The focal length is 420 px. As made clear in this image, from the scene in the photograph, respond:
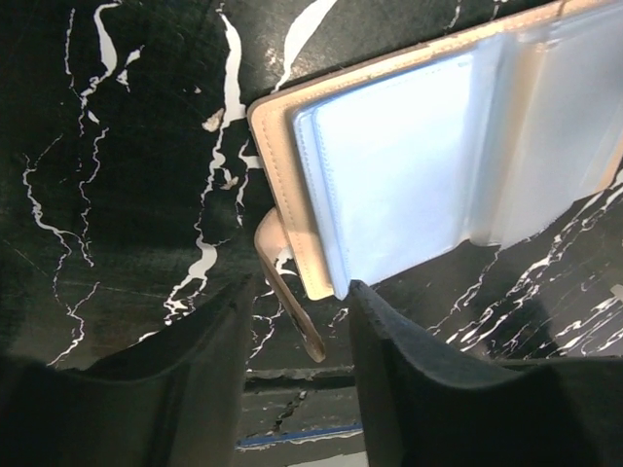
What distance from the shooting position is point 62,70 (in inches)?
3.95

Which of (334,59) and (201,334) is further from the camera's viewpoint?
(334,59)

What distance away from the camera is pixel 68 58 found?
0.325 feet

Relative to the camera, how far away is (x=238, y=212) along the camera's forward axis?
0.150 metres

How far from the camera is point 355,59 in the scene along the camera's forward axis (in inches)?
4.90

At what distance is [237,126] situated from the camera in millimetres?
127

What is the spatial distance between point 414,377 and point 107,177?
10.4cm

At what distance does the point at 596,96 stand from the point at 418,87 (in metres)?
0.080

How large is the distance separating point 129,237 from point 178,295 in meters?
0.037

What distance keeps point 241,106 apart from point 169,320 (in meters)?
0.101

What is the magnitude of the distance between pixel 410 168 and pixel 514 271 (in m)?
0.138

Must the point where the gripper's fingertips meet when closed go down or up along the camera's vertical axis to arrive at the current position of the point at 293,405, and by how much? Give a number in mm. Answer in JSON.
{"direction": "down", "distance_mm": 99}

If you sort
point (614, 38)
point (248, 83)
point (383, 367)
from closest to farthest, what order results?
point (383, 367) → point (248, 83) → point (614, 38)

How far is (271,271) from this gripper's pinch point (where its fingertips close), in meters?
0.018

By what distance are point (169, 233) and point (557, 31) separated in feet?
0.472

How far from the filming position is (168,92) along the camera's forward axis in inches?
4.44

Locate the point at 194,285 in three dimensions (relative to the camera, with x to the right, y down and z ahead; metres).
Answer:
(-0.047, 0.021, 0.168)

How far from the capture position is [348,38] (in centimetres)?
11.9

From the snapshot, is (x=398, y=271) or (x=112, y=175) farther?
(x=398, y=271)

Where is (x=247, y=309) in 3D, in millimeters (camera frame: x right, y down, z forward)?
(-20, 24, 130)

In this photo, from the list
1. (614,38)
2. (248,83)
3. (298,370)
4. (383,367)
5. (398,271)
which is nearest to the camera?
(383,367)

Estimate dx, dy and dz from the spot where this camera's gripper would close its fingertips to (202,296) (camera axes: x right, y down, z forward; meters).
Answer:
(-0.040, 0.007, 0.025)

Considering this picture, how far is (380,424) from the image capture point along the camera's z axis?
8.2 cm

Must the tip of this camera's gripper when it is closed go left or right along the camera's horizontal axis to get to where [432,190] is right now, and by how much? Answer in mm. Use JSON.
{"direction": "right", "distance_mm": 52}

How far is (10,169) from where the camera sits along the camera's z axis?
112mm

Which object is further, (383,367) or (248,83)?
(248,83)

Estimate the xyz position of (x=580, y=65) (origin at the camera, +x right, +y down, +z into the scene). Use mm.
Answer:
(93, -58, 147)
